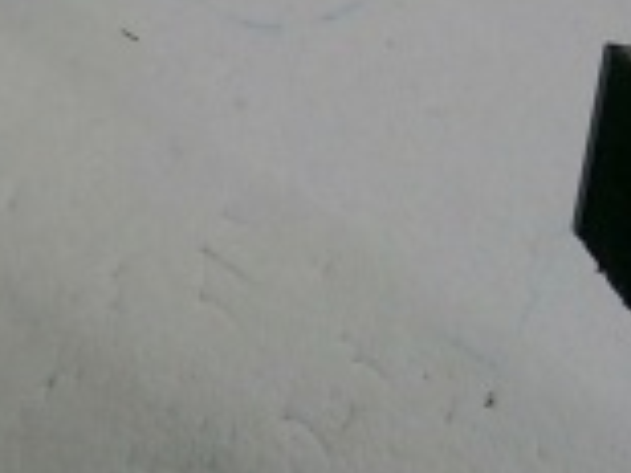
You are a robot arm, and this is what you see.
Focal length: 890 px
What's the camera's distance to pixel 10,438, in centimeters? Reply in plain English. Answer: The z-distance from the camera to pixel 10,438 is 15.8 cm.
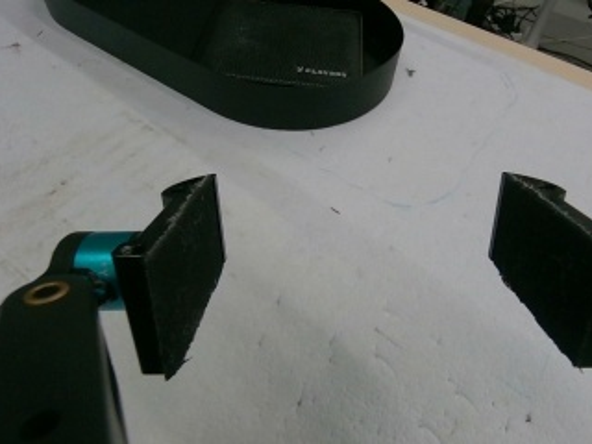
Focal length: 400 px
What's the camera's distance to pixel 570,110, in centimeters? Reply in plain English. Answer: The z-distance from the camera to pixel 570,110 is 26.6 cm.
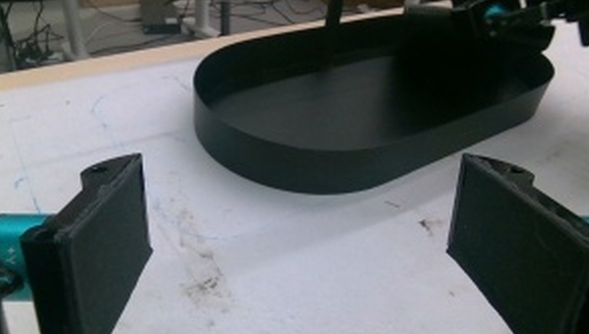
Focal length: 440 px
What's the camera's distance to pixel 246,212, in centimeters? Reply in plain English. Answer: The z-distance from the camera to pixel 246,212 is 22.8 cm.
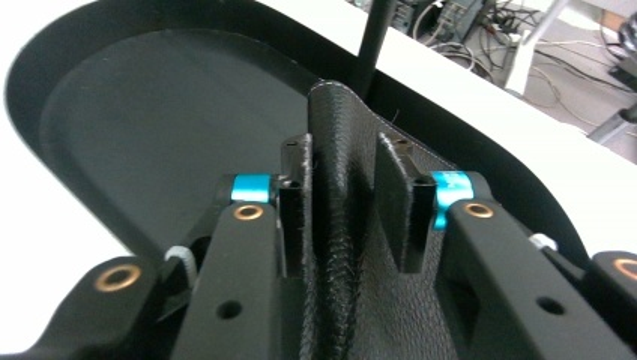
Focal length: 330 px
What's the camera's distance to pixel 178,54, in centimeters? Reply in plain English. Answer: The z-distance from the camera to pixel 178,54 is 21.5 cm.
